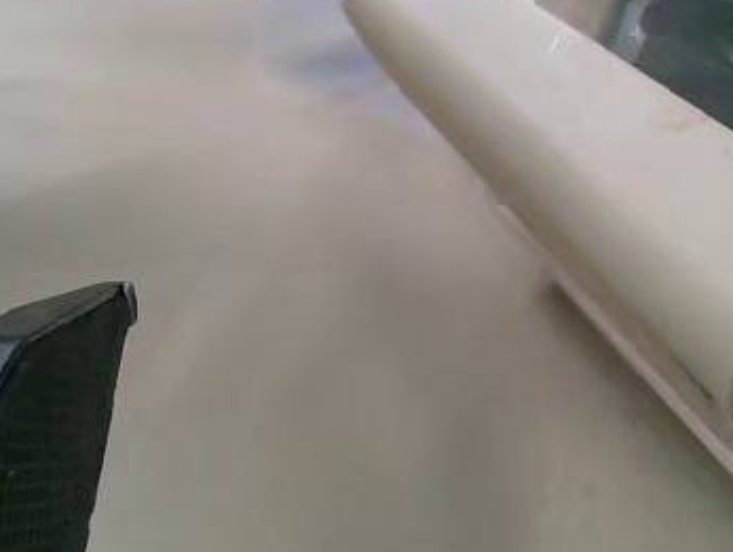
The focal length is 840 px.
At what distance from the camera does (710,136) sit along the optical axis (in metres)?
0.094

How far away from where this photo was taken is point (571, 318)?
29.4 centimetres

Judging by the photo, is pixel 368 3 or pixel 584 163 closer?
pixel 584 163

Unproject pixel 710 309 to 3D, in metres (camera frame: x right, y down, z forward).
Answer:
(0.035, 0.003, 0.083)

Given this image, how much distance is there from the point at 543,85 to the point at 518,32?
0.042ft

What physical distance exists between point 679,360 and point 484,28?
0.186 ft

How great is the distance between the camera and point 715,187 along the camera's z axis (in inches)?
3.52

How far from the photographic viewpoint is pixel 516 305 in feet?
0.973

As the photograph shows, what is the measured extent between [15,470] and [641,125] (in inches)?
2.99

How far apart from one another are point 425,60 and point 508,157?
24 millimetres

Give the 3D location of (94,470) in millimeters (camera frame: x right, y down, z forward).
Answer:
(-28, 20, 89)

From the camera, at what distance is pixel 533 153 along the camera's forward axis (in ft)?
0.343

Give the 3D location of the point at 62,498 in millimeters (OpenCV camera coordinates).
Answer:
(-29, 21, 80)

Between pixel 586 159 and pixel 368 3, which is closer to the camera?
pixel 586 159

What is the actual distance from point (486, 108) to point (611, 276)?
31 millimetres

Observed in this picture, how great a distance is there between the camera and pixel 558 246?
0.104 meters

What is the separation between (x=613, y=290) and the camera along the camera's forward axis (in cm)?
9.5

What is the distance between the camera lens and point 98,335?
91 millimetres

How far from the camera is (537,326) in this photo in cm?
28.8
